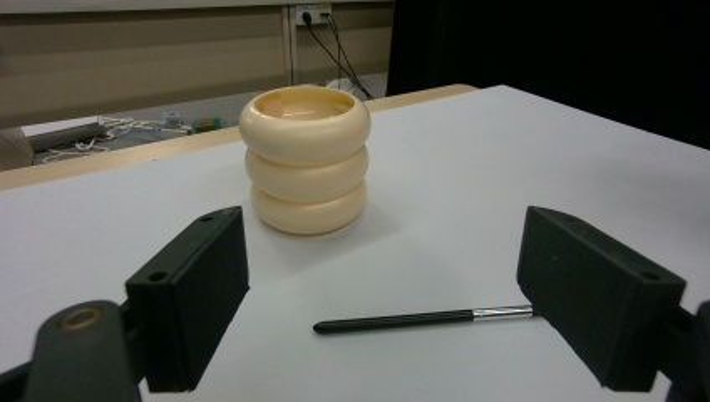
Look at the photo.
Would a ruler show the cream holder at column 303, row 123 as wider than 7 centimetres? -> yep
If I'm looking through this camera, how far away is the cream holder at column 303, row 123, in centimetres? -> 25.1 centimetres.
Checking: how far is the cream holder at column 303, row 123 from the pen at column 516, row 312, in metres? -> Estimated: 0.190 metres.
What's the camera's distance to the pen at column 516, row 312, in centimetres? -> It's roughly 23.7 centimetres from the lens.
